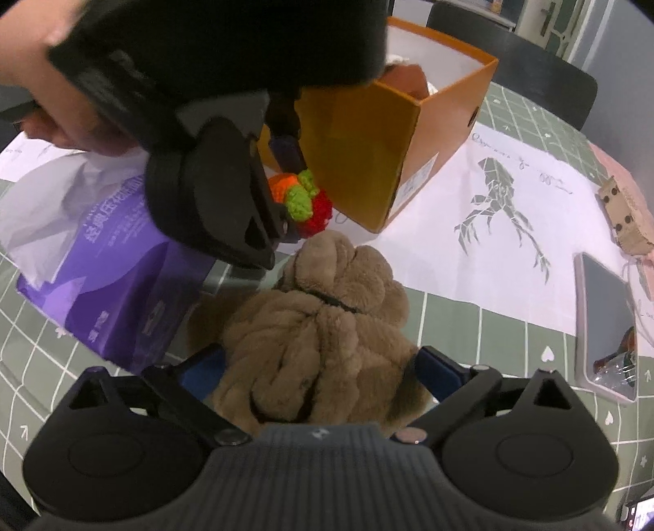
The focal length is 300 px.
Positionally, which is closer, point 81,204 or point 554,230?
point 81,204

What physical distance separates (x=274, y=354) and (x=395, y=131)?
0.133 metres

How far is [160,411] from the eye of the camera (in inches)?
2.84

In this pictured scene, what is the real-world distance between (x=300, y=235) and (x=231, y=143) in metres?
0.118

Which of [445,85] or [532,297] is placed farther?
[445,85]

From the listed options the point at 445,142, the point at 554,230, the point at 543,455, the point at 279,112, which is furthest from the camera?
the point at 554,230

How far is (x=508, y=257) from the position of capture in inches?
9.39

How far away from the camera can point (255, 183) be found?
0.125m

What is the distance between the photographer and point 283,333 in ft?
0.412

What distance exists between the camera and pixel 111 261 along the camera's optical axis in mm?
125

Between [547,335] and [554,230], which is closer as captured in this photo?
[547,335]

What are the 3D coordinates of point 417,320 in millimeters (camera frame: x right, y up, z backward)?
(66, -31, -205)

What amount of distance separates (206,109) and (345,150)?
130 millimetres

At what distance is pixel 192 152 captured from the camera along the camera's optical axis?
2.97 inches

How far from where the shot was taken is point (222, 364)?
116mm

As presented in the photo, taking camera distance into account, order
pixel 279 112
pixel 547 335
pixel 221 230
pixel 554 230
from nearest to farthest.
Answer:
pixel 221 230 → pixel 279 112 → pixel 547 335 → pixel 554 230

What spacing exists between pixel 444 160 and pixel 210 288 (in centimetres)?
24.7

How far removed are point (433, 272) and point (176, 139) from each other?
0.659 feet

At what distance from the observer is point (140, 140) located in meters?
0.070

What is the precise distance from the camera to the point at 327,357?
4.36 inches

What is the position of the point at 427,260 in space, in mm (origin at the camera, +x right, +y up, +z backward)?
(81, 11, -230)

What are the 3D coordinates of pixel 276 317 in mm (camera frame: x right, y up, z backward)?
(-20, -18, -129)

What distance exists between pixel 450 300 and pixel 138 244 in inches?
8.14
